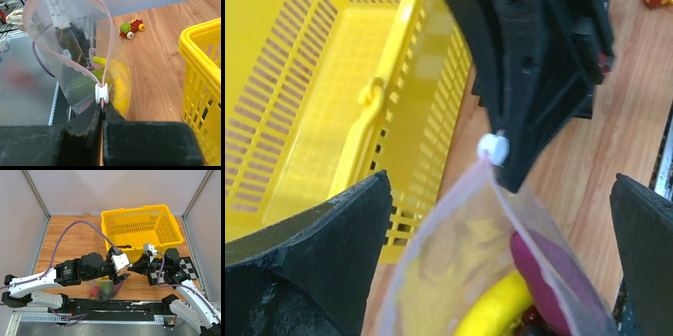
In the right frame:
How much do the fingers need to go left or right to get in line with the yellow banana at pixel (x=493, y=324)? 0.3 in left.
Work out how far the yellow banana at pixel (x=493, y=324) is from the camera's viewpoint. It's about 11.9 in away.
